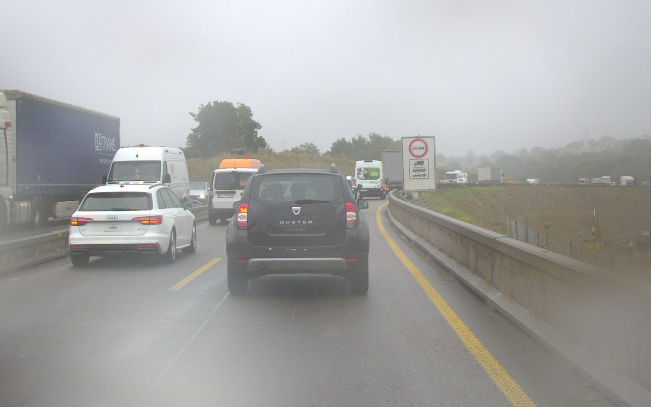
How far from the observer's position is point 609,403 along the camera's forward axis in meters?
7.55

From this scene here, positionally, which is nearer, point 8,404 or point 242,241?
point 8,404

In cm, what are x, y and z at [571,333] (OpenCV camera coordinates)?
(194, 104, 909)

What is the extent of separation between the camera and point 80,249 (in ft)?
63.6

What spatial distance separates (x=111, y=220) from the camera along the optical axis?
1941 centimetres

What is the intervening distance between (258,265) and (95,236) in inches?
245

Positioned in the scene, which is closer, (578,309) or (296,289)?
(578,309)

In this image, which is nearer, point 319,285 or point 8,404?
point 8,404

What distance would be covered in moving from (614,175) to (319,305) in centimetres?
569

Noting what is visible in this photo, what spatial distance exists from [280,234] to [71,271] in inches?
254

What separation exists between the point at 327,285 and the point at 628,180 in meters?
6.84

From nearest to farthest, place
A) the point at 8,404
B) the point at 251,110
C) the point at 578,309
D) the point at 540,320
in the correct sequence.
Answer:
the point at 8,404 → the point at 578,309 → the point at 540,320 → the point at 251,110

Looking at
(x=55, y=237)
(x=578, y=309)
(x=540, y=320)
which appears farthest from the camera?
(x=55, y=237)

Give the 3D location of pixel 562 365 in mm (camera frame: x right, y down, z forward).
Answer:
(1893, 1302, 9184)

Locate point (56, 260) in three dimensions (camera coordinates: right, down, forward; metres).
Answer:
(-4.43, 1.02, 19.24)

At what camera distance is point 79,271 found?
1922cm

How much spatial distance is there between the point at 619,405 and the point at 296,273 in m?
7.02

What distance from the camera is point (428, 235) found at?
2394 cm

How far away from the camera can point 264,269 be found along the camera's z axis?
46.2 feet

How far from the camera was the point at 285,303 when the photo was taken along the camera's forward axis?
14.0 metres

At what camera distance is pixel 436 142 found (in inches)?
1688

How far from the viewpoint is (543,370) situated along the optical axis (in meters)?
8.87

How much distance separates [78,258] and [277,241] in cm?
646
